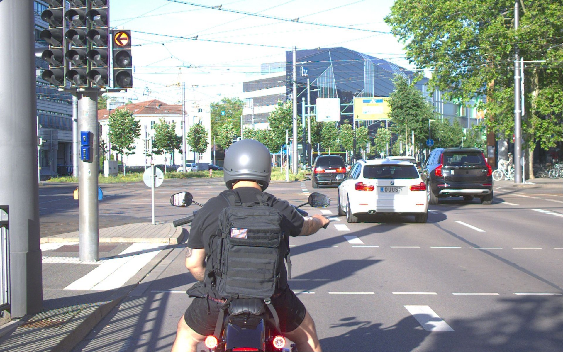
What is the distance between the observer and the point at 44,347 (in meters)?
7.49

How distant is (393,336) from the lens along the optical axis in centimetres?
877

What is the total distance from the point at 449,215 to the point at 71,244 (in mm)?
11909

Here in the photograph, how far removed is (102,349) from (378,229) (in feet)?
43.4

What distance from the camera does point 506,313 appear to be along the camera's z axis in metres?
10.1

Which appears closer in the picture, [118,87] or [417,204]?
[118,87]

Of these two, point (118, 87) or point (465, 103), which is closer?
point (118, 87)

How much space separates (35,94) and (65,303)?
2225mm

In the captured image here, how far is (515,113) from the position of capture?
214 feet

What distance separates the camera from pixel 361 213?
2208 centimetres

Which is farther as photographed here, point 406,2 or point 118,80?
point 406,2

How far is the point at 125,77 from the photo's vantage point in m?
13.8

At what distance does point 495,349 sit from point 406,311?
6.78ft

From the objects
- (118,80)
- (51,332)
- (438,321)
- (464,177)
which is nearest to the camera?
(51,332)

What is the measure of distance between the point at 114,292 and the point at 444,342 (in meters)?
4.17

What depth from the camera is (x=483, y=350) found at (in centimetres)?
803

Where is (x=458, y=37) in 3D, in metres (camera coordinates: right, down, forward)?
(12.01, -9.04, 67.59)

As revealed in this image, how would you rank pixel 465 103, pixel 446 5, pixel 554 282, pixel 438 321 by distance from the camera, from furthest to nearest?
1. pixel 465 103
2. pixel 446 5
3. pixel 554 282
4. pixel 438 321

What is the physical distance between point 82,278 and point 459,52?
204 feet

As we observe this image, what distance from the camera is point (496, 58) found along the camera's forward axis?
6326cm

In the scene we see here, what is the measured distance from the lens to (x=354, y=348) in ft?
26.7

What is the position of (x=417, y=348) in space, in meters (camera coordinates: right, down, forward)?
(1.11, 1.41, 8.12)

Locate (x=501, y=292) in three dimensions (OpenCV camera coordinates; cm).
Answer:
(254, 137, 1151)
